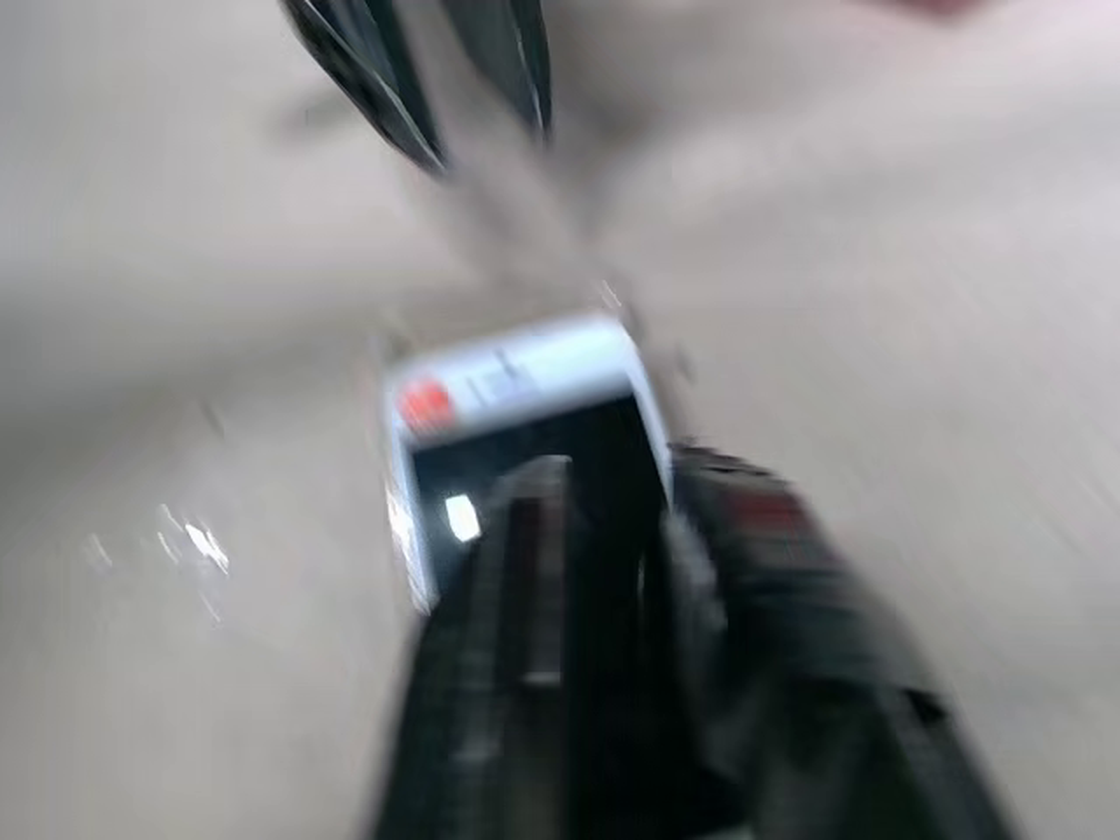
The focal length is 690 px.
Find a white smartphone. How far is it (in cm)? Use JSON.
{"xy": [483, 406], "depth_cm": 13.3}
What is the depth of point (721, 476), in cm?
8.1
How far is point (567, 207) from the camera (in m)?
0.179
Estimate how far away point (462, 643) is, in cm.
6.2
